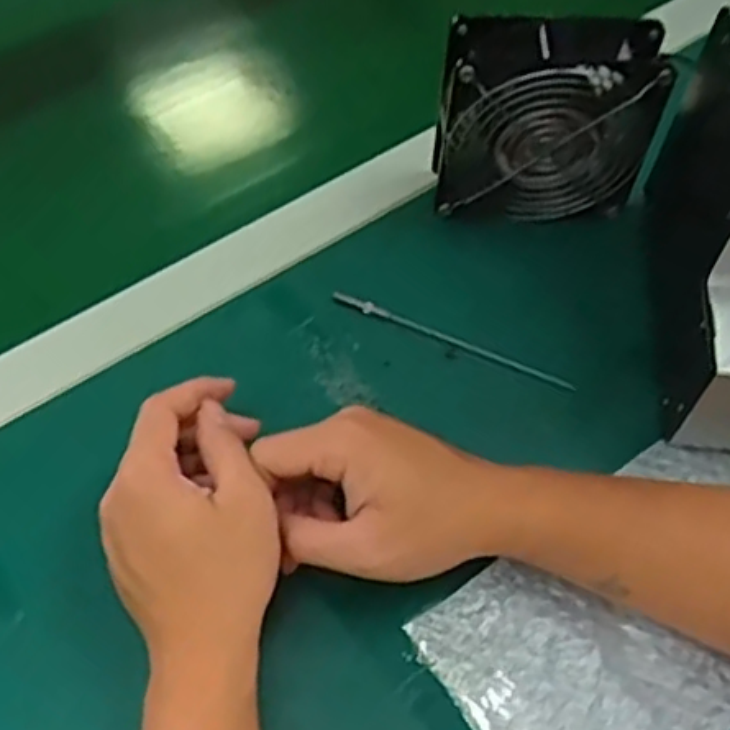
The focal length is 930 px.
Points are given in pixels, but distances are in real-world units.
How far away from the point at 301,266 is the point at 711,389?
0.790 feet

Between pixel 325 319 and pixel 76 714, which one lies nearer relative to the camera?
pixel 76 714

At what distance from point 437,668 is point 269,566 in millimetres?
98

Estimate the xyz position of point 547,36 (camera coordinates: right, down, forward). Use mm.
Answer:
(97, -174, 498)

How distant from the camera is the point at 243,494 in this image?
406 mm

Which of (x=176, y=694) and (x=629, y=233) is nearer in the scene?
(x=176, y=694)

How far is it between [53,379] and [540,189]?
31.2 centimetres

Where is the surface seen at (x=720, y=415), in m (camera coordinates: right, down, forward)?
(0.177, 0.025, 0.463)

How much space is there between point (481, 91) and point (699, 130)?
0.394ft

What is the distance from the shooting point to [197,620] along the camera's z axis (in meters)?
0.384

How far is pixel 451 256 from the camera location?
589 millimetres

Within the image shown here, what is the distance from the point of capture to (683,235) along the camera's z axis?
1.907 ft

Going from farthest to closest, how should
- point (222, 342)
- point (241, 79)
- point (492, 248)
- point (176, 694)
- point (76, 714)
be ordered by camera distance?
point (241, 79), point (492, 248), point (222, 342), point (76, 714), point (176, 694)

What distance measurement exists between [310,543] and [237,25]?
157.7 cm

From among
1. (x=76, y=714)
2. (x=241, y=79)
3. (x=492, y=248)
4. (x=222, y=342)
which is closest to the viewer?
(x=76, y=714)

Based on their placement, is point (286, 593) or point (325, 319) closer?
point (286, 593)

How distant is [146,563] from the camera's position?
0.392 meters

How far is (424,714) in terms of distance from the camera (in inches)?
16.66

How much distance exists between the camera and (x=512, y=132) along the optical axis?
52.5 centimetres

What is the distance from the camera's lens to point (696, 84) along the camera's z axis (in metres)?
0.484

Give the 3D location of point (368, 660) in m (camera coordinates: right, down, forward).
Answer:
(0.002, 0.138, 0.432)

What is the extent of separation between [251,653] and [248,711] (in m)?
0.023

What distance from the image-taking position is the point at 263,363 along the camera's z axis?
0.515 meters
